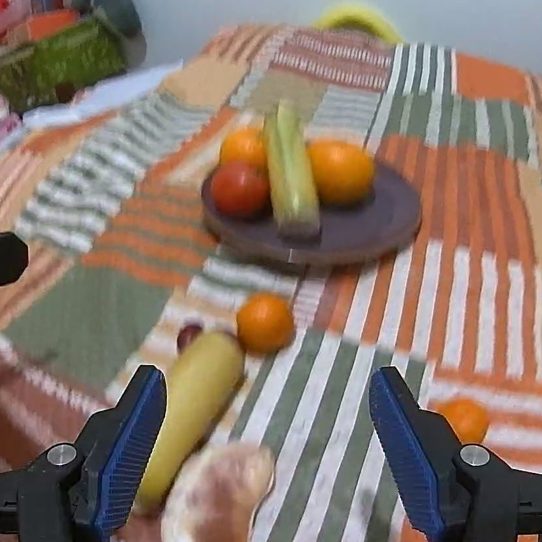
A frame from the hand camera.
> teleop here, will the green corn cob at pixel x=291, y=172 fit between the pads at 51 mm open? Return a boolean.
True
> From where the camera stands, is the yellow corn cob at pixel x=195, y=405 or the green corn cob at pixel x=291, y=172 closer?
The yellow corn cob
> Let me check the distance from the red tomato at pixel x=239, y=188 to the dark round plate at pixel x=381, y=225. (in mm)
Approximately 117 mm
